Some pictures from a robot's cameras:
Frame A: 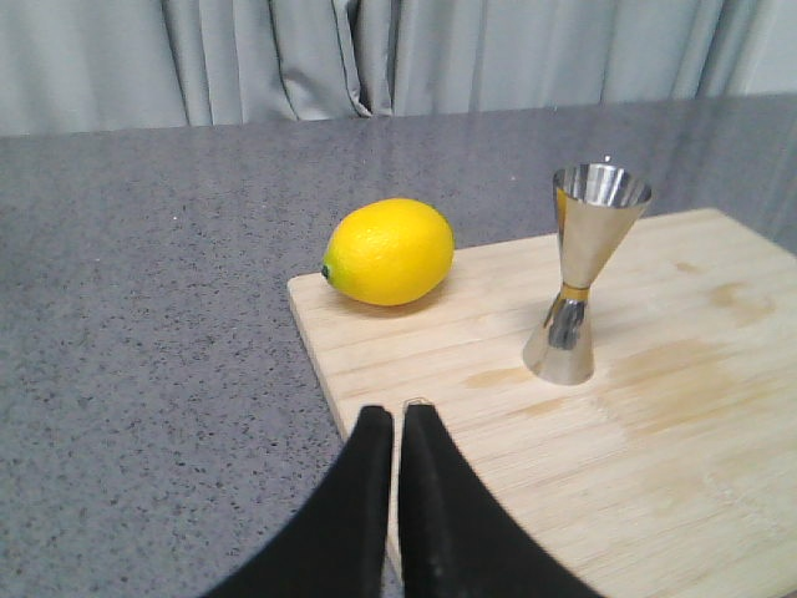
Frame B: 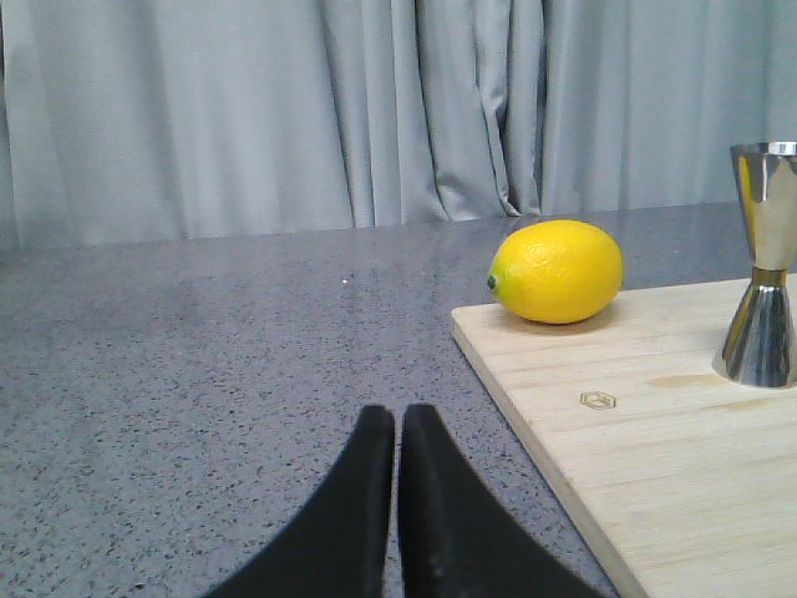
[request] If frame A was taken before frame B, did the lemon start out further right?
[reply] No
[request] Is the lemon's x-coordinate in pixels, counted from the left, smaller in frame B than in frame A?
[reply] No
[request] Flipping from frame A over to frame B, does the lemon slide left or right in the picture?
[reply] Right
